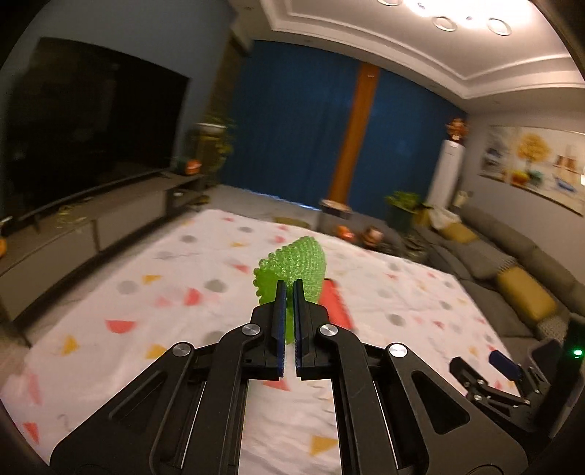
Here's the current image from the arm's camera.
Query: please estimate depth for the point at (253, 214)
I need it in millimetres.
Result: 2479 mm, roughly.
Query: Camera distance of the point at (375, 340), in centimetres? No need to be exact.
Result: 28 cm from the camera.
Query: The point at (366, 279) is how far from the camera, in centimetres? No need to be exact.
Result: Around 44 cm.
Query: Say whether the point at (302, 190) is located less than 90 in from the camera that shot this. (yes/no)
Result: no
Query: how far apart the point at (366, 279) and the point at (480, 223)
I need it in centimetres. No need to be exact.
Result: About 257 cm, straight-line.
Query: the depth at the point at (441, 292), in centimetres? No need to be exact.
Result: The camera is 46 cm from the point at (441, 292).
